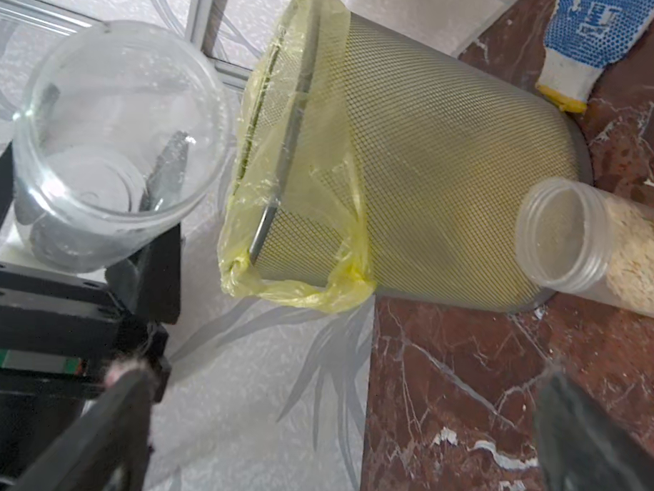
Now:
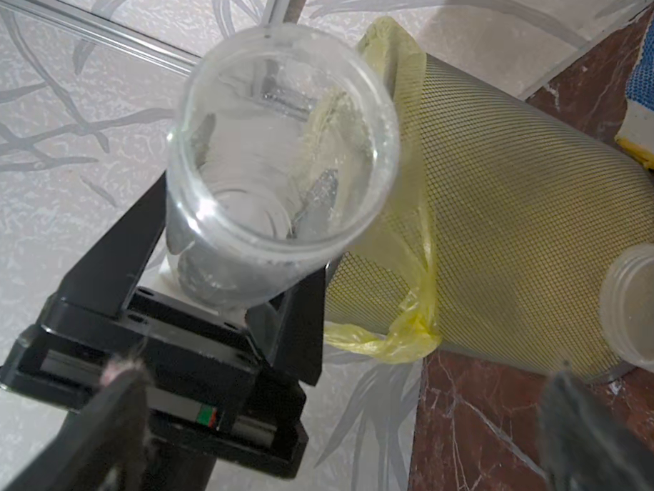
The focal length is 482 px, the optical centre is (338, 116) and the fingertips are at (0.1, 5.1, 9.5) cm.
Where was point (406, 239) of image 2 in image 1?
[336, 193]
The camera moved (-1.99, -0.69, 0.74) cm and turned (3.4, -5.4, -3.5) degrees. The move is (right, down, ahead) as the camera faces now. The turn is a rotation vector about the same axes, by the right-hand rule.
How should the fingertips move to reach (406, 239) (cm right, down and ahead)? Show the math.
In image 1: (336, 193)
Lens distortion: small
With the camera's turn undone = (336, 193) rotated by (-3.4, 5.4, 3.5) degrees = (376, 224)
Shift in x = 376 - 406 = -30 px
Pixels from centre = 376 - 338 = 38 px
Depth = (focal length * move right - pixels from centre * move ahead) / shift = (482 * (-1.99) - 38 * 0.74) / (-30) = (-959.18 - 28.12) / (-30) = -987.3 / (-30) = 32.9 cm
Right of the camera ~ 4.6 cm
Down from the camera ~ 7.8 cm
From the fingertips = (right, down, depth) - fingertips = (4.6, 7.8, 32.9) - (0.1, 5.1, 9.5) = (4.5, 2.7, 23.4) cm
Between the fingers? no
